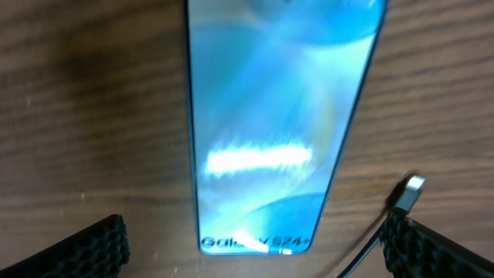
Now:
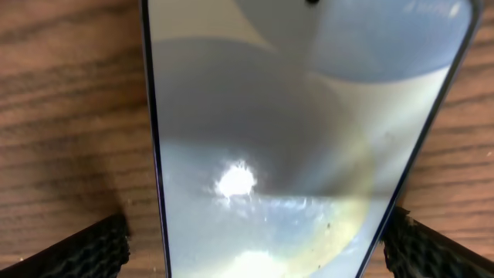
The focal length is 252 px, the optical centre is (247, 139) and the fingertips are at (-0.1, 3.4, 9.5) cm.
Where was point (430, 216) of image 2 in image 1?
[369, 154]
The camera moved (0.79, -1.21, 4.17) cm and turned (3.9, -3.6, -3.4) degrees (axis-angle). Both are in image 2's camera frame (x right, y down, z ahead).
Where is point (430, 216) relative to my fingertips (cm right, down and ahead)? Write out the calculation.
Same point in image 1: (369, 154)
Lens distortion: small
Corrected for the turn = (369, 154) rotated by (-3.9, 3.6, 3.4) degrees = (389, 180)
Shift in x = 389 - 430 = -41 px
Pixels from centre = 389 - 247 = 142 px
Depth = (focal length × move right - pixels from centre × move ahead) / shift = (252 × 0.79 - 142 × 4.17) / (-41) = (199.08 - 592.14) / (-41) = -393.06 / (-41) = 9.6 cm
Right of the camera = (x - centre x) × depth / focal length = (430 - 247) × 9.6 / 252 = 7.0 cm
Down from the camera = (y - centre y) × depth / focal length = (216 - 139) × 9.6 / 252 = 2.9 cm
Offset = (right, down, depth) - fingertips = (7.0, 2.9, 9.6) - (-0.1, 3.4, 9.5) = (7.1, -0.5, 0.1) cm
Is that point where the fingertips would close? no
